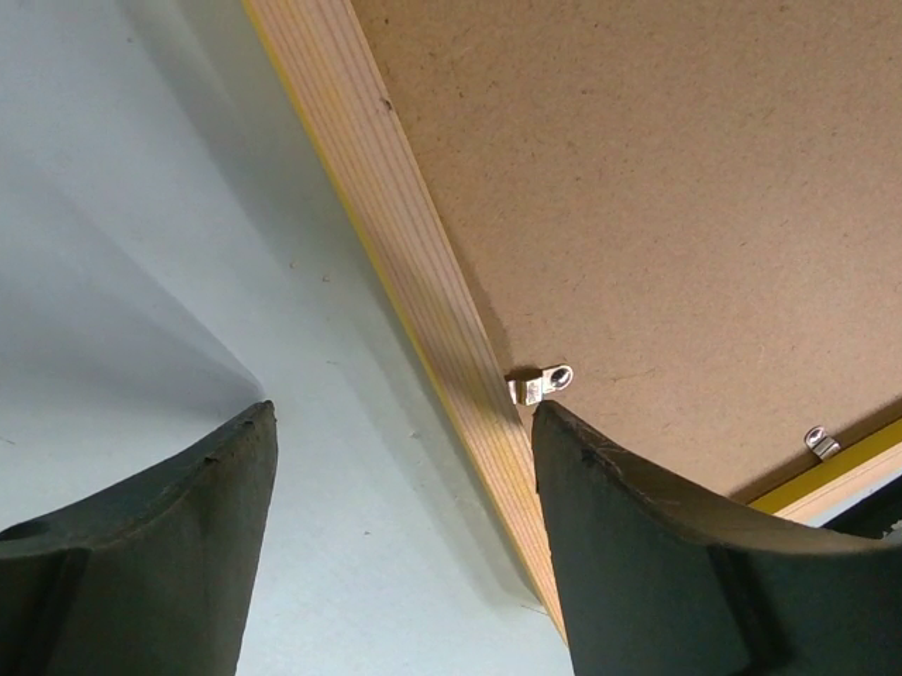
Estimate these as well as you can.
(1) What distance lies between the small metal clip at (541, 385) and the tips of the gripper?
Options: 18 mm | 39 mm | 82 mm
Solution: 39 mm
